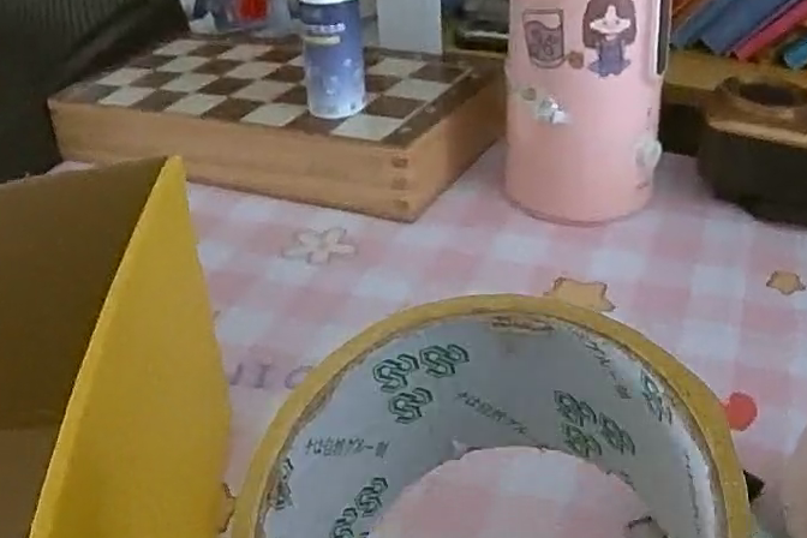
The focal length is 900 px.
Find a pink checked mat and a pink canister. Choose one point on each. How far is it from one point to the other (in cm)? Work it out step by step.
Pink checked mat: pixel (620, 259), depth ~ 46.0 cm
Pink canister: pixel (590, 67), depth ~ 43.5 cm
Offset in the image plane ~ 9.7 cm
Depth offset = 46.0 - 43.5 = 2.5 cm
Straight-line distance = sqrt(offset in the image plane**2 + depth offset**2) = sqrt(9.7**2 + 2.5**2) = 10.0 cm
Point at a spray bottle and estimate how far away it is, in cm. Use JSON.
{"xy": [328, 31], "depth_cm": 45.8}
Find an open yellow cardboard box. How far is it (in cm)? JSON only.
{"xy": [139, 356], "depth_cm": 23.5}
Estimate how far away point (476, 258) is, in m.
0.46
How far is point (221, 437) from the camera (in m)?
0.34
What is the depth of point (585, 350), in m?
0.14
